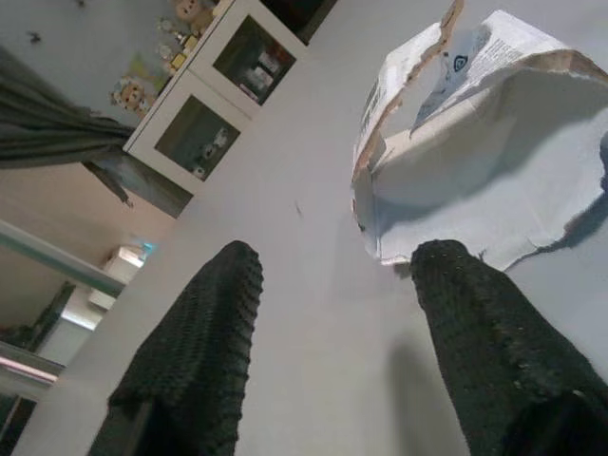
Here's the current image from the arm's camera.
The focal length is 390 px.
farther from camera: the surface at <462, 426> or the surface at <561, 117>? Return JSON. -> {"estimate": "surface at <561, 117>"}
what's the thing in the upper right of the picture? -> it's a torn piece of white cardboard packaging.
If I'm looking through this camera, how far away is the surface at <194, 62> in cm? Return JSON. -> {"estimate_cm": 119.5}
In terms of distance from the camera, by what margin does the surface at <588, 35> exceed the surface at <414, 346> in cm? Return JSON. -> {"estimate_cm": 2.2}
Is the packet seen at <475, 161> more than 11 centimetres from where the picture was taken? Return JSON. -> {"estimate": true}
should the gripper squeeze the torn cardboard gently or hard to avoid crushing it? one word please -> gently
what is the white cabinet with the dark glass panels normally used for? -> storing or displaying things
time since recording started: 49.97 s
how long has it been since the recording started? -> 49.97 s
